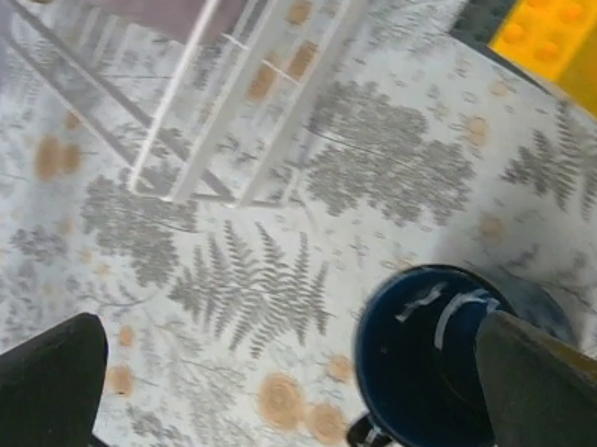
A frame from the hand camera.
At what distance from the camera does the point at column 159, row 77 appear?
55.9 cm
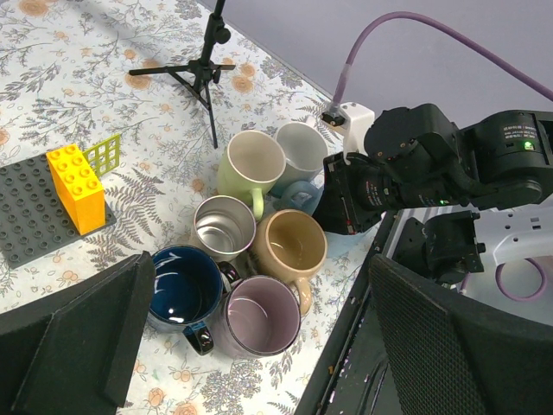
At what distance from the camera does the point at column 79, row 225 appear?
42.7 cm
